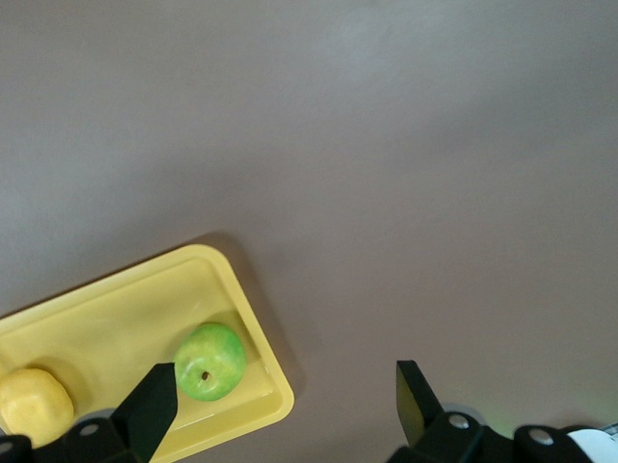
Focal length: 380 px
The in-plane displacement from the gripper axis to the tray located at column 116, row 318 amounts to 22.0 centimetres to the left and 7.5 centimetres down.
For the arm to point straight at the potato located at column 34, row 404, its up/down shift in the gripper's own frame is 16.0 centimetres down.
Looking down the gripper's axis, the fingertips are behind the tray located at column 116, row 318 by 27.6 centimetres.
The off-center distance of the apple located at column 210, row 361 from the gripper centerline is 9.5 centimetres to the left.
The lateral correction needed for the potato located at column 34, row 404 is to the left.
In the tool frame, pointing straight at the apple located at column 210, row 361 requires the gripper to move down.
